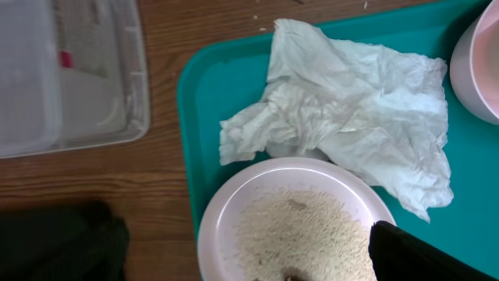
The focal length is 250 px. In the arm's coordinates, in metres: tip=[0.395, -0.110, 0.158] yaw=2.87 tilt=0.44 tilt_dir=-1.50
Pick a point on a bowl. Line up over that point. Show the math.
Bowl: at (291, 172)
Going straight down, the gripper lands at: (273, 171)
Gap right in the picture ≈ 0.017 m
Gap up in the picture ≈ -0.001 m
Picture right, in the arm's axes = (cos(yaw), sin(yaw)) = (cos(2.87), sin(2.87)) = (-0.963, 0.268)
Picture up, in the arm's axes = (-sin(yaw), cos(yaw)) = (-0.268, -0.963)
Move = gap right × picture right + gap up × picture up = 0.017 × (-0.963, 0.268) + (-0.001) × (-0.268, -0.963) = (-0.016, 0.006) m
New position = tip + move = (0.395, -0.110) + (-0.016, 0.006) = (0.379, -0.104) m
Length of the move = √((-0.016)² + 0.006²) = 0.017 m
Lined up to begin with (within 0.02 m)? 0.017 < 0.02, so yes
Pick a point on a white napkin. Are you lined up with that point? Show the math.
White napkin: at (351, 108)
Going straight down, the gripper lands at: (273, 171)
Gap right in the picture ≈ 0.064 m
Gap up in the picture ≈ 0.057 m
Picture right, in the arm's axes = (cos(yaw), sin(yaw)) = (cos(2.87), sin(2.87)) = (-0.963, 0.268)
Picture up, in the arm's axes = (-sin(yaw), cos(yaw)) = (-0.268, -0.963)
Move = gap right × picture right + gap up × picture up = 0.064 × (-0.963, 0.268) + 0.057 × (-0.268, -0.963) = (-0.077, -0.038) m
New position = tip + move = (0.395, -0.110) + (-0.077, -0.038) = (0.318, -0.148) m
Length of the move = √((-0.077)² + (-0.038)²) = 0.086 m
Lined up (within 0.02 m)? 0.086 ≥ 0.02, so no
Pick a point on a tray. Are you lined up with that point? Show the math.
Tray: at (422, 30)
Going straight down, the gripper lands at: (273, 171)
Gap right in the picture ≈ 0.128 m
Gap up in the picture ≈ 0.129 m
Picture right, in the arm's axes = (cos(yaw), sin(yaw)) = (cos(2.87), sin(2.87)) = (-0.963, 0.268)
Picture up, in the arm's axes = (-sin(yaw), cos(yaw)) = (-0.268, -0.963)
Move = gap right × picture right + gap up × picture up = 0.128 × (-0.963, 0.268) + 0.129 × (-0.268, -0.963) = (-0.158, -0.090) m
New position = tip + move = (0.395, -0.110) + (-0.158, -0.090) = (0.237, -0.200) m
Length of the move = √((-0.158)² + (-0.090)²) = 0.182 m
Lined up (within 0.02 m)? 0.182 ≥ 0.02, so no
